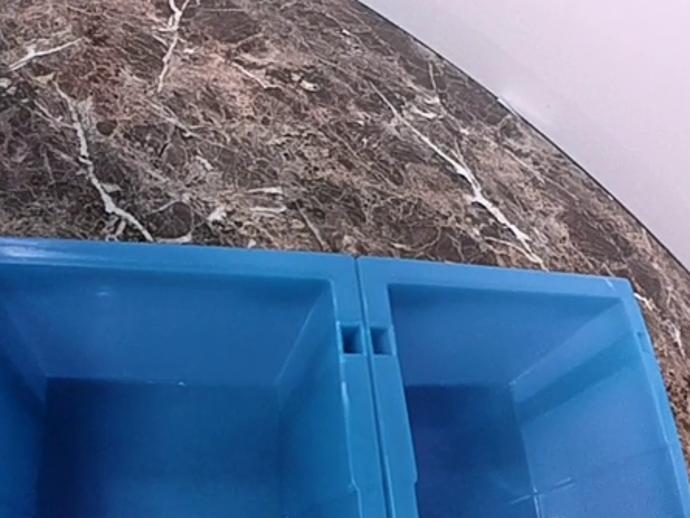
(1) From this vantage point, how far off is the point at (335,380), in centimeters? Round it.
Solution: About 18 centimeters
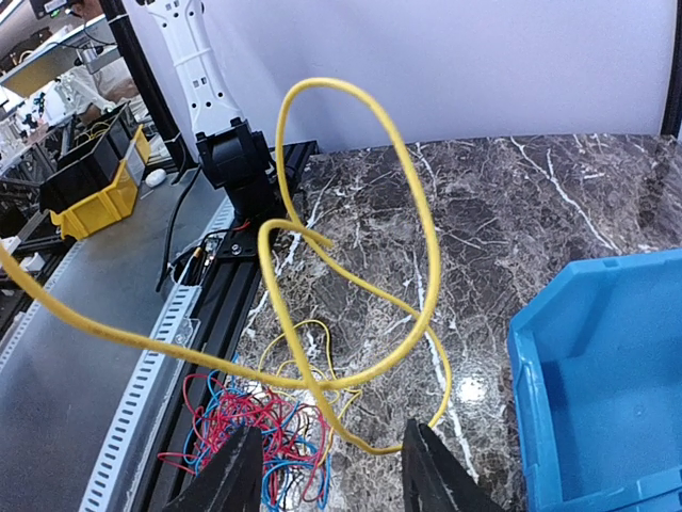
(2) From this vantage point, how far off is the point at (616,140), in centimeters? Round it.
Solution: About 47 centimeters
